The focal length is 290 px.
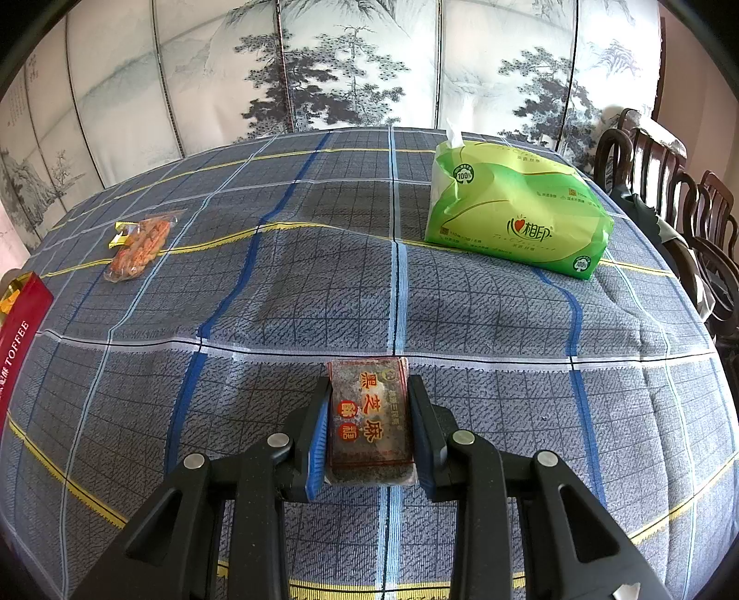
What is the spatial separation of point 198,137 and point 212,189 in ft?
2.764

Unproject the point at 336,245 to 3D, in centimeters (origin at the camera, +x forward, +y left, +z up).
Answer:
(17.8, 2.0, 4.3)

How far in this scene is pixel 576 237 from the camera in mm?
147

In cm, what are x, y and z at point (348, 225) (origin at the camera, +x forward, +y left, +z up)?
(21.6, 1.5, 6.9)

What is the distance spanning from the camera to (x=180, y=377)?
13.2 centimetres

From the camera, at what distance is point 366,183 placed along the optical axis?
266 millimetres

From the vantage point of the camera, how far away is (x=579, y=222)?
0.470 feet

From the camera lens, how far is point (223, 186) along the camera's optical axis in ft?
0.969

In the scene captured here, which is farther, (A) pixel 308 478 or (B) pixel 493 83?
(B) pixel 493 83

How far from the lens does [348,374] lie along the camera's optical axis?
10.8cm

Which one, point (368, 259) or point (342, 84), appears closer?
point (368, 259)

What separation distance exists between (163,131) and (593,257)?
131.6 cm

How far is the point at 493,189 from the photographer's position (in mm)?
155

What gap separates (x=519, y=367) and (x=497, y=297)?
40 mm

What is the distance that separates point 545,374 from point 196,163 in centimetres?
57.3

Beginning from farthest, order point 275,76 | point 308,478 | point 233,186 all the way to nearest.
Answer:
point 275,76, point 233,186, point 308,478

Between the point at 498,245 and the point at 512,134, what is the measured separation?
98.0 centimetres

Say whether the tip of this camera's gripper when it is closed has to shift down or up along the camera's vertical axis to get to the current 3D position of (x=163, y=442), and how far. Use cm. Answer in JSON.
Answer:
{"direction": "down", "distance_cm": 3.0}

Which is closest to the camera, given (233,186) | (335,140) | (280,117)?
(233,186)

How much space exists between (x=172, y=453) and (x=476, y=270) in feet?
0.636

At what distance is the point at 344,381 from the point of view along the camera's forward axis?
0.106 m

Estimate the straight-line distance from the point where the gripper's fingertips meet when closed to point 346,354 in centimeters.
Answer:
2.3

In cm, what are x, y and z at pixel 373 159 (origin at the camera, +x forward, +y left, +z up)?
(31.5, -0.7, 19.0)

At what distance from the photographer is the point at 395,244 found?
175 millimetres

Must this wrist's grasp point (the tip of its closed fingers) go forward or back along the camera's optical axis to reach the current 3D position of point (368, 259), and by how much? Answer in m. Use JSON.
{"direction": "forward", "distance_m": 0.038}

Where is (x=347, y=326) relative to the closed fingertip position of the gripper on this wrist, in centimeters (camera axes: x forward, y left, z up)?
(2.0, 1.2, 3.0)
